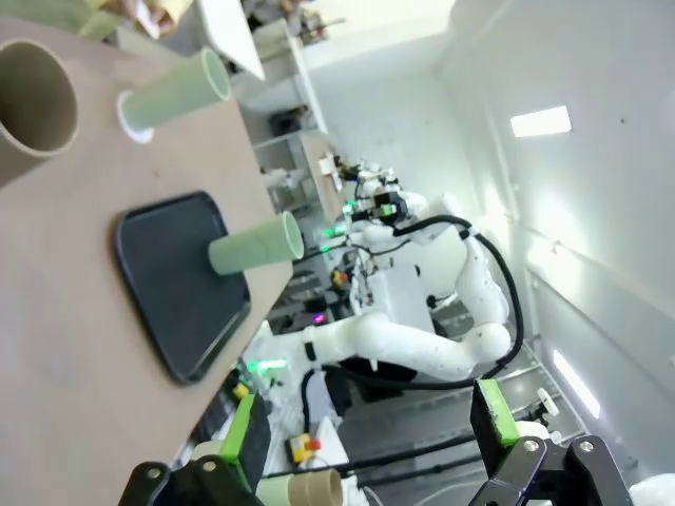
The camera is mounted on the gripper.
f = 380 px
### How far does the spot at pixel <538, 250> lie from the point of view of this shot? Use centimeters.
366.4 centimeters

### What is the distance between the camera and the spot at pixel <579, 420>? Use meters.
3.143 meters

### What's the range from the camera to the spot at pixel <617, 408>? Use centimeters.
260.1 centimeters

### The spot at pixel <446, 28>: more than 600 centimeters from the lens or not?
nope

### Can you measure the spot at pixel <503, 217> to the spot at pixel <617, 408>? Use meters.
2.746 meters

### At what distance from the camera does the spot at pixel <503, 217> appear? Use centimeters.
457.9 centimeters

